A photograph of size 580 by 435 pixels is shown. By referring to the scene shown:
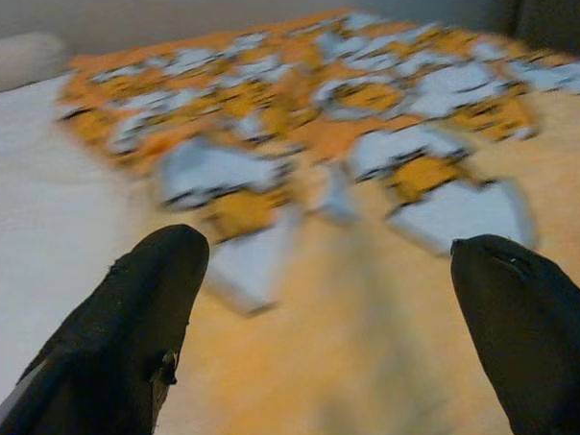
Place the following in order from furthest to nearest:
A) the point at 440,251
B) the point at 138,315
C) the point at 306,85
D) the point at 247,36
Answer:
1. the point at 247,36
2. the point at 306,85
3. the point at 440,251
4. the point at 138,315

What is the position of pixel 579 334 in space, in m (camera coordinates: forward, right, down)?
(0.061, 0.046, 0.019)

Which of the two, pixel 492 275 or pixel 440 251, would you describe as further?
pixel 440 251

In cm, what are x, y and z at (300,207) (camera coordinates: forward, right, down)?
(29.9, 0.8, -0.7)

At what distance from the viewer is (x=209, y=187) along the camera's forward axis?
1.203 ft

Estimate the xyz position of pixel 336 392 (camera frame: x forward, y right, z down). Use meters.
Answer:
(0.203, 0.024, 0.091)

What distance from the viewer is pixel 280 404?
202 millimetres

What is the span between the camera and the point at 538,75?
604 millimetres

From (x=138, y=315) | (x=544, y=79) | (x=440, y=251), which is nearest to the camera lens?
(x=138, y=315)

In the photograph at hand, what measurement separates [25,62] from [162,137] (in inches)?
33.41

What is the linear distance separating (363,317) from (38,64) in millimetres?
1147

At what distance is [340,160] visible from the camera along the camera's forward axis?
47.0 cm

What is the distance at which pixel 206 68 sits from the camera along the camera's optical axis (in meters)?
0.889

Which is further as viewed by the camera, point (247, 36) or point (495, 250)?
point (247, 36)

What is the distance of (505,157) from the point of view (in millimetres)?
436

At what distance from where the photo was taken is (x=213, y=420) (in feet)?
0.683

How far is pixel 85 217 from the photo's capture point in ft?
1.581

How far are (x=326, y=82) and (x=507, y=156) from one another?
38.0 centimetres

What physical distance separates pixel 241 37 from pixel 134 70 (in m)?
0.320

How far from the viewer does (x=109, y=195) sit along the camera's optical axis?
51.7 centimetres

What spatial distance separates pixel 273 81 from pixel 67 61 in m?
0.677

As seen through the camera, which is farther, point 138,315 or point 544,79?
point 544,79

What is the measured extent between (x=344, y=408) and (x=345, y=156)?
13.00 inches
